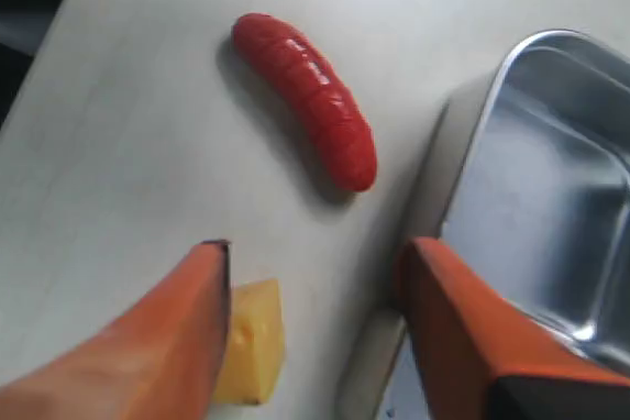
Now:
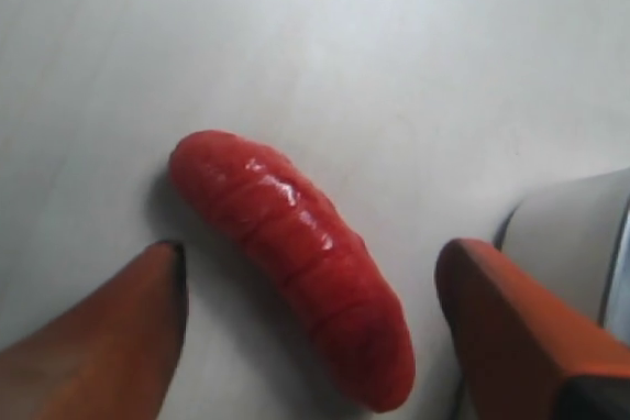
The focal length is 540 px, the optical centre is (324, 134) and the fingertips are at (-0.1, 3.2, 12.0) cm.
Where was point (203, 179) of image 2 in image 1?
[251, 39]
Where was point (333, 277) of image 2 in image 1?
[328, 102]
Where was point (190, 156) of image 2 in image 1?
[244, 26]
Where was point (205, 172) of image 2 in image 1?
[252, 35]
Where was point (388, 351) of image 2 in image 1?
[361, 151]
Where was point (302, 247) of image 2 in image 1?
[309, 83]
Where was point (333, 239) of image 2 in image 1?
[328, 79]
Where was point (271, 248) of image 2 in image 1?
[291, 83]
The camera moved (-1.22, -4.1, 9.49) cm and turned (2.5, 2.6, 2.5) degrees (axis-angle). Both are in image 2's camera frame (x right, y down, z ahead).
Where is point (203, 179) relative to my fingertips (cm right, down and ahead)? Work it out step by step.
Match in image 1: (251, 39)
Lens distortion: small
Corrected for the turn = (251, 39) rotated by (-2.5, -2.6, -2.5) degrees = (223, 66)
Disparity in y = 66 - 179 = -113 px
Pixels from centre = 66 - 134 = -68 px
Depth = (focal length · move down - pixels from centre · move ahead) / disparity = (540 · (-4.1) - (-68) · 9.49) / (-113) = (-2214 - (-645.32)) / (-113) = -1568.68 / (-113) = 13.9 cm
Right of the camera = (x - centre x) · depth / focal length = (203 - 324) · 13.9 / 540 = -3.1 cm
Down from the camera = (y - centre y) · depth / focal length = (179 - 134) · 13.9 / 540 = 1.2 cm
From the fingertips = (right, down, depth) - fingertips = (-3.1, 1.2, 13.9) - (-0.1, 3.2, 12.0) = (-3.0, -2.0, 1.9) cm
Between the fingers? no
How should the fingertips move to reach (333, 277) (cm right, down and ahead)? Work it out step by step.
Match in image 1: (328, 102)
Lens distortion: small
Corrected for the turn = (328, 102) rotated by (-2.5, -2.6, -2.5) degrees = (303, 126)
Disparity in y = 126 - 277 = -151 px
Pixels from centre = 126 - 134 = -8 px
Depth = (focal length · move down - pixels from centre · move ahead) / disparity = (540 · (-4.1) - (-8) · 9.49) / (-151) = (-2214 - (-75.92)) / (-151) = -2138.08 / (-151) = 14.2 cm
Right of the camera = (x - centre x) · depth / focal length = (333 - 324) · 14.2 / 540 = 0.2 cm
Down from the camera = (y - centre y) · depth / focal length = (277 - 134) · 14.2 / 540 = 3.8 cm
From the fingertips = (right, down, depth) - fingertips = (0.2, 3.8, 14.2) - (-0.1, 3.2, 12.0) = (0.3, 0.6, 2.2) cm
Between the fingers? no
